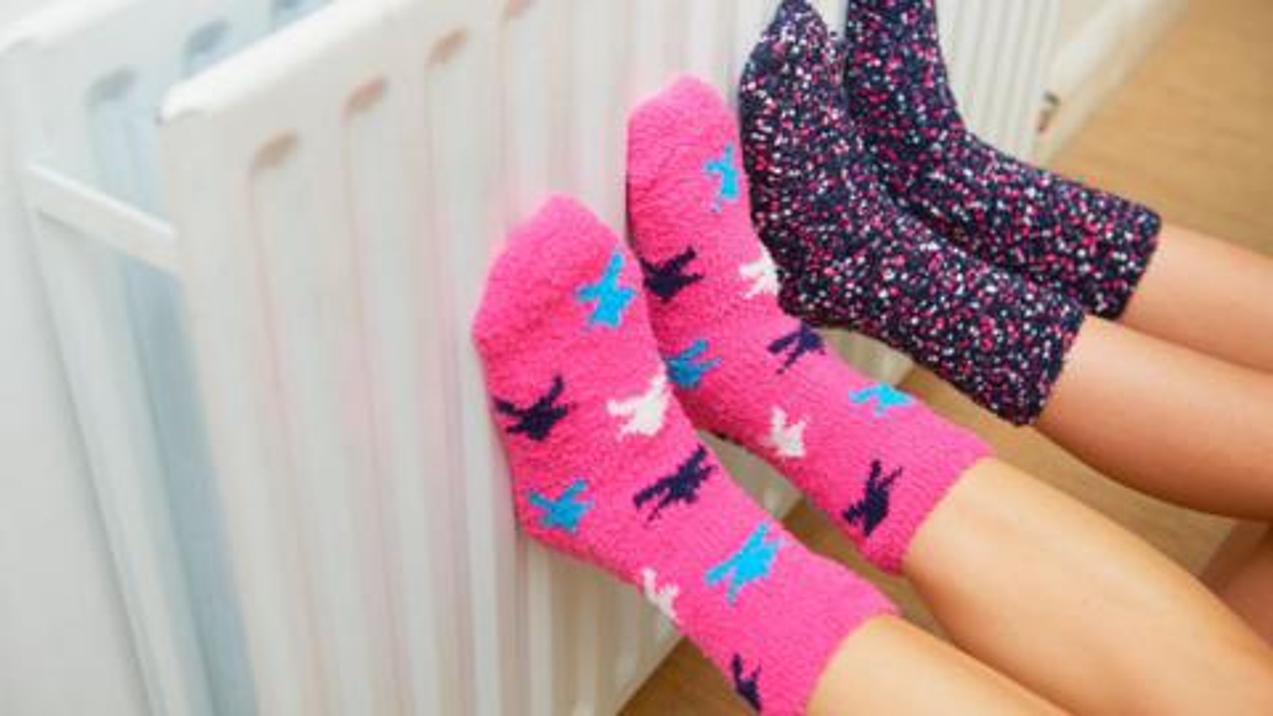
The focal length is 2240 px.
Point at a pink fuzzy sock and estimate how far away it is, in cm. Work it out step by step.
Location: (767, 346)
Opposite edges: (629, 123), (905, 552)
Apparent size = sqrt((905 - 629)**2 + (552 - 123)**2) = 510 px
True size ~ 27.0 cm
Distance = focal length * true size / apparent size = 2240 * 27.0 / 510 = 118.6 cm
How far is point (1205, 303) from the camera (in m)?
1.30
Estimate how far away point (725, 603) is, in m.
1.11
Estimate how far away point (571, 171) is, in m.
1.08
